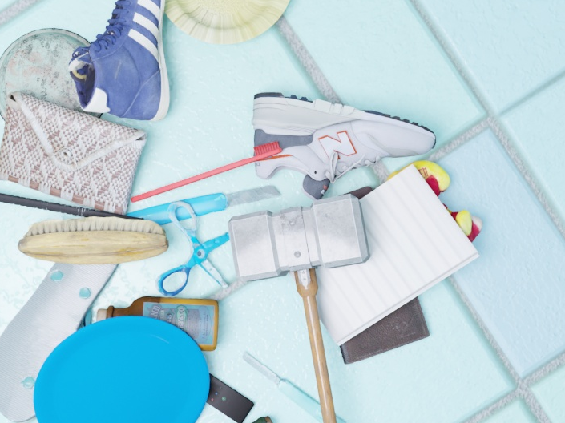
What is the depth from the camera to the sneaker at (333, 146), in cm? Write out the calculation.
Edges: (252, 111), (432, 148)
Real span across the view ≈ 23.9 cm
Span in pixels = sqrt((432 - 252)^2 + (148 - 111)^2) = 184 px
Focal length ≈ 740 px
Distance = focal length * real span / span in pixels = 740 * 23.9 / 184 = 96.1 cm
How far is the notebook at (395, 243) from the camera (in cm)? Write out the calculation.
Edges: (318, 310), (455, 220)
Real span across the view ≈ 21.1 cm
Span in pixels = sqrt((455 - 318)^2 + (310 - 220)^2) = 164 px
Distance = focal length * real span / span in pixels = 740 * 21.1 / 164 = 95.2 cm
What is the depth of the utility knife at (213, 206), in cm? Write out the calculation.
Edges: (139, 218), (277, 189)
Real span across the view ≈ 18.9 cm
Span in pixels = sqrt((277 - 139)^2 + (218 - 189)^2) = 141 px
Distance = focal length * real span / span in pixels = 740 * 18.9 / 141 = 99.2 cm
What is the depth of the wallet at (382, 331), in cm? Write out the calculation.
Edges: (340, 347), (424, 317)
Real span across the view ≈ 11.9 cm
Span in pixels = sqrt((424 - 340)^2 + (347 - 317)^2) = 89 px
Distance = focal length * real span / span in pixels = 740 * 11.9 / 89 = 98.9 cm
